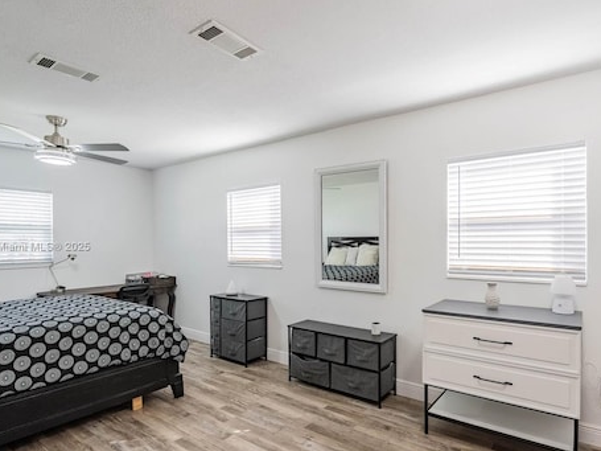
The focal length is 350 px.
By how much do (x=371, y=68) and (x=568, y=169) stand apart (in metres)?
1.59

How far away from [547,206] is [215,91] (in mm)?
2712

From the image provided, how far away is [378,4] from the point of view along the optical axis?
5.85 ft

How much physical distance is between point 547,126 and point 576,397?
185 centimetres

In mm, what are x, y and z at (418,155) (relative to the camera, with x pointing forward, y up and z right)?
(3057, 626, 1071)

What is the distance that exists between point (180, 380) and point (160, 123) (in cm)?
251

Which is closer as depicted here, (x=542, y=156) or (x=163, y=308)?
(x=542, y=156)

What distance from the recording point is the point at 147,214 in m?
6.01

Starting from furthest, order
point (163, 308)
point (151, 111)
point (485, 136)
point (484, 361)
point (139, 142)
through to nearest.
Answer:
point (163, 308) > point (139, 142) > point (151, 111) > point (485, 136) > point (484, 361)

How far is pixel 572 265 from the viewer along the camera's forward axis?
226cm

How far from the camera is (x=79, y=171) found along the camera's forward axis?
531cm

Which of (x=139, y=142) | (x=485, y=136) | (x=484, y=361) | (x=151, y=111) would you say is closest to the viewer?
(x=484, y=361)

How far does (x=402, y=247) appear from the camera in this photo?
3.11 m

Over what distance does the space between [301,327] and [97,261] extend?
11.5 ft

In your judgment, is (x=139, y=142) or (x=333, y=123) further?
(x=139, y=142)

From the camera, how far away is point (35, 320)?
2.90m

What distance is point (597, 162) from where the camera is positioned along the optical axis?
7.15 feet

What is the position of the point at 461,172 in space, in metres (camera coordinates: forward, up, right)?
(2.81, 0.44, 1.37)

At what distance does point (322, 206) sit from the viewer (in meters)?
3.77

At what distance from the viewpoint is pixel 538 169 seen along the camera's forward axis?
2438mm

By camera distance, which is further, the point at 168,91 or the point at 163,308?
the point at 163,308

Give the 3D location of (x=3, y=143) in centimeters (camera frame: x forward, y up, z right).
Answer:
(363, 73, -269)

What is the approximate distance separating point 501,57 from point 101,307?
12.5ft
